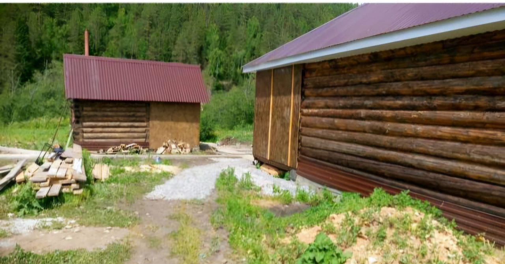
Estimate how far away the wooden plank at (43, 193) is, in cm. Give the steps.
Endpoints: (35, 197), (50, 187)
Real size ≈ 33.4 cm
Apparent size = √((50 − 35)² + (197 − 187)²) = 18 px
Focal length ≈ 360 px
Distance from the camera = focal length × real size ÷ apparent size = 360 × 33.4 ÷ 18 = 668.0 cm
